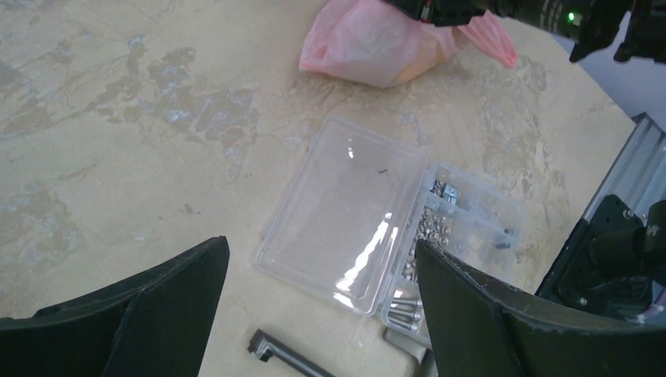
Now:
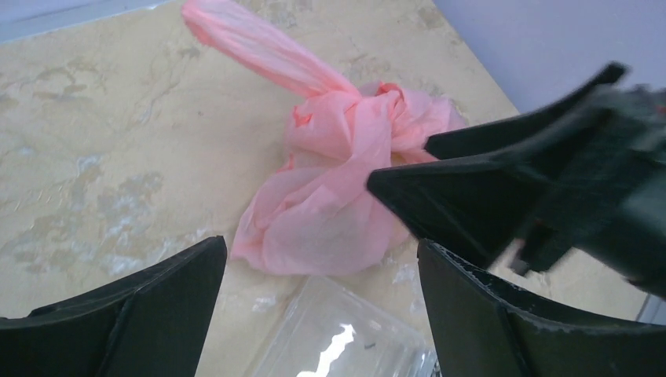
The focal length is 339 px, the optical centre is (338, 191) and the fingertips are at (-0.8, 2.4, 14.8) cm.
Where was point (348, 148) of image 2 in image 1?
out of view
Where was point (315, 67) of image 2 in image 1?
out of view
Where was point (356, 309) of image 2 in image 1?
[369, 142]
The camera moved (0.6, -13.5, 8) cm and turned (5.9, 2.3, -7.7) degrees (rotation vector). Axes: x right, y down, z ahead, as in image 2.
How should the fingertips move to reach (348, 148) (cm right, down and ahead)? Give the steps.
In image 1: out of view, so can't triangulate
Estimated depth ≈ 25.4 cm
Right of the camera = (x - centre x) * depth / focal length = (348 - 338) * 25.4 / 339 = 0.7 cm
Down from the camera = (y - centre y) * depth / focal length = (148 - 191) * 25.4 / 339 = -3.2 cm
From the fingertips = (right, down, depth) - fingertips = (0.7, -3.2, 25.4) - (-0.8, 2.4, 14.8) = (1.5, -5.6, 10.6) cm
Between the fingers? no
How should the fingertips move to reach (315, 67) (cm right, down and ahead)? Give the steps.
In image 1: out of view, so can't triangulate
Estimated depth ≈ 26.3 cm
Right of the camera = (x - centre x) * depth / focal length = (315 - 338) * 26.3 / 339 = -1.8 cm
Down from the camera = (y - centre y) * depth / focal length = (67 - 191) * 26.3 / 339 = -9.6 cm
From the fingertips = (right, down, depth) - fingertips = (-1.8, -9.6, 26.3) - (-0.8, 2.4, 14.8) = (-1.0, -12.0, 11.5) cm
Between the fingers? no
